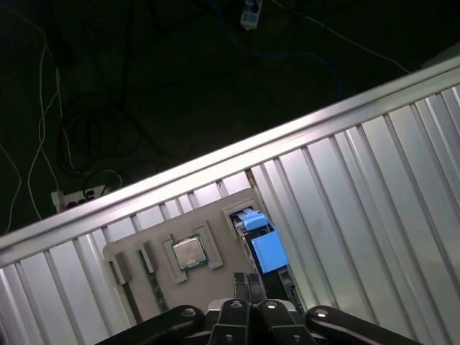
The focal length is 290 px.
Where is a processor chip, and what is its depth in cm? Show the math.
Location: (189, 251)
Edge pixels: (184, 239), (194, 266)
Size in pixels = sqrt((194 - 184)**2 + (266 - 239)**2) = 29 px
Real size ~ 3.5 cm
Depth = focal length * real size / size in pixels = 290 * 3.5 / 29 = 35.0 cm
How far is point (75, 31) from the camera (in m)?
1.189
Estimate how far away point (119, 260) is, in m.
0.337
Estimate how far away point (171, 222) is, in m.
0.357
